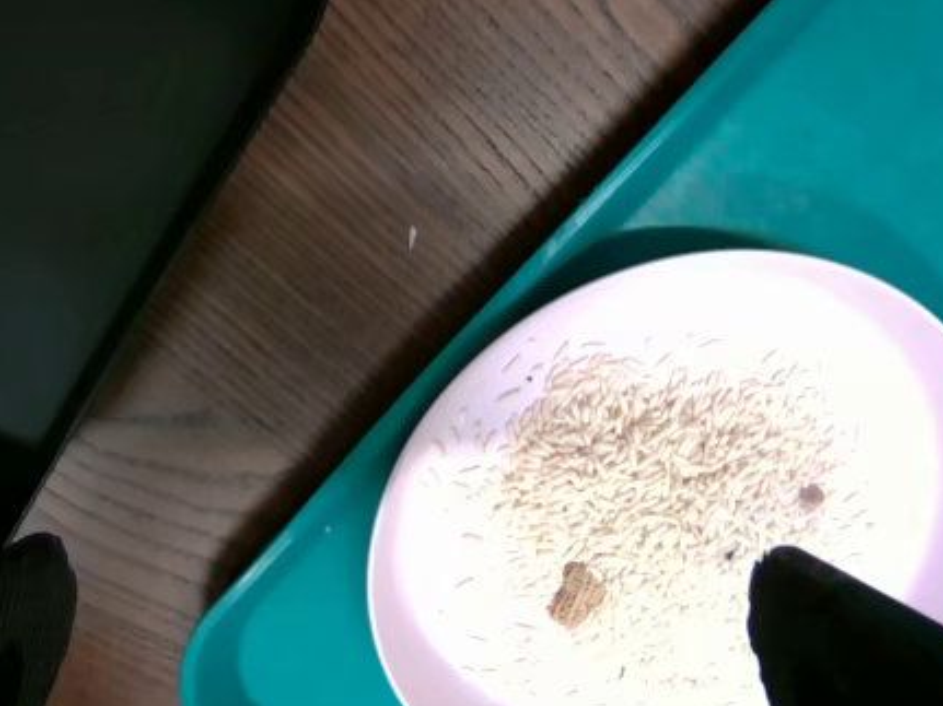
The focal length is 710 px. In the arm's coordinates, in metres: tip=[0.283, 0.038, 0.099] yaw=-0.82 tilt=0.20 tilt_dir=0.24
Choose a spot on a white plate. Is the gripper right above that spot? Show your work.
White plate: at (779, 300)
Spot straight below the gripper: (375, 336)
Error right in the image ≈ 0.109 m
Error up in the image ≈ 0.012 m
Image right, in the arm's axes = (cos(yaw), sin(yaw)) = (cos(-0.82), sin(-0.82)) = (0.682, -0.731)
Image up, in the arm's axes = (-sin(yaw), cos(yaw)) = (0.731, 0.682)
Move = error right × image right + error up × image up = 0.109 × (0.682, -0.731) + 0.012 × (0.731, 0.682) = (0.083, -0.071) m
New position = tip + move = (0.283, 0.038) + (0.083, -0.071) = (0.366, -0.033) m
Distance to move = √(0.083² + (-0.071)²) = 0.109 m
Lined up (within 0.02 m)? 0.109 ≥ 0.02, so no
